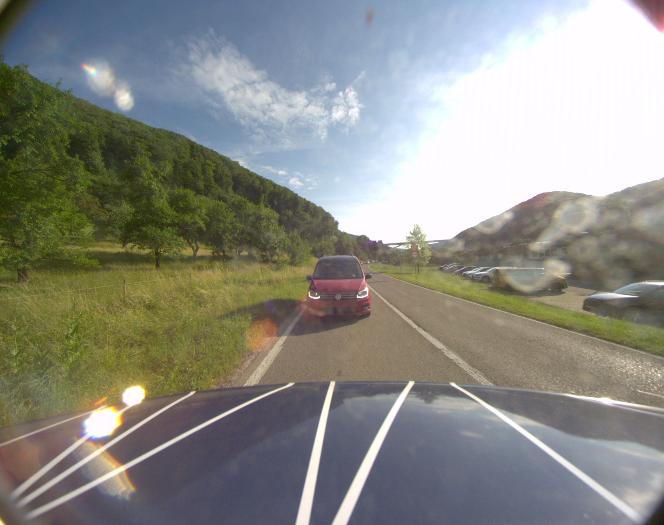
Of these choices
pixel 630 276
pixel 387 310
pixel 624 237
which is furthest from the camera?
pixel 624 237

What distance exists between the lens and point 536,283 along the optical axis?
18656 mm

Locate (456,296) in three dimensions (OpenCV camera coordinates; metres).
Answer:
(5.54, 1.41, 10.52)

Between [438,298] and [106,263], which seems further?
[106,263]

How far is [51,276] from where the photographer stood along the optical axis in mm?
13629

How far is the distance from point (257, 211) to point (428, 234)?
25661 millimetres

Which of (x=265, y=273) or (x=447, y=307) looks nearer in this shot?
(x=447, y=307)

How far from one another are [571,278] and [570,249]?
7277 mm

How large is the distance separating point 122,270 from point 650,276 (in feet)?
135

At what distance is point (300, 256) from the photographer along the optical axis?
3457cm

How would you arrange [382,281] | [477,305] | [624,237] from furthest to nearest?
[624,237] > [382,281] > [477,305]

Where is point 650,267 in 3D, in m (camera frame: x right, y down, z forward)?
(25.79, 0.21, 18.97)

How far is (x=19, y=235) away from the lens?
900 cm

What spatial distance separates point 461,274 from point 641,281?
749 inches

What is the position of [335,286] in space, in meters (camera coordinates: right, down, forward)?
(0.05, 0.59, 6.51)

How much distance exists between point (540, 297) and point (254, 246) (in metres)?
27.4

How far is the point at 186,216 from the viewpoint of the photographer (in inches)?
776

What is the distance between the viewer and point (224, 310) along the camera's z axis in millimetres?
8233

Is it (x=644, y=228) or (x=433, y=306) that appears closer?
(x=433, y=306)

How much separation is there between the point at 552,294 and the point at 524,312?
1465 centimetres

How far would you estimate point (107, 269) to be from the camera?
1700cm

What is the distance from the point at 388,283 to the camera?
17.1 metres

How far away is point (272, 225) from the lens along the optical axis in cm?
2425
